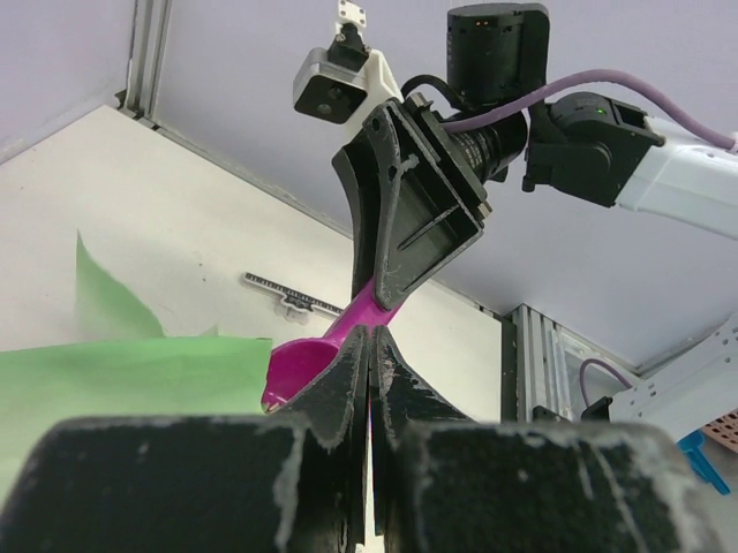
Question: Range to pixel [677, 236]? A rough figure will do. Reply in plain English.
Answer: I'd estimate 68 cm.

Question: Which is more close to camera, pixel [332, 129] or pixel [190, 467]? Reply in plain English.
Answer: It's pixel [190, 467].

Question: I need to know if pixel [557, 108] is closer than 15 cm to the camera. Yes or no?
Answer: no

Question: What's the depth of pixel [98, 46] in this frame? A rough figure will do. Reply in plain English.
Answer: That's 57 cm.

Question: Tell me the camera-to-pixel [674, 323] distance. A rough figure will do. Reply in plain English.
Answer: It's about 79 cm away.

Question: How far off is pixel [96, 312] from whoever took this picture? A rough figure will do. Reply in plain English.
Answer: It's about 46 cm away.

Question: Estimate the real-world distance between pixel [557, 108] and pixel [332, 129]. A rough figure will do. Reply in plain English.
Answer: Approximately 42 cm.

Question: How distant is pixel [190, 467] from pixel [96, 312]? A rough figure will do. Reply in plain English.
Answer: That's roughly 51 cm.

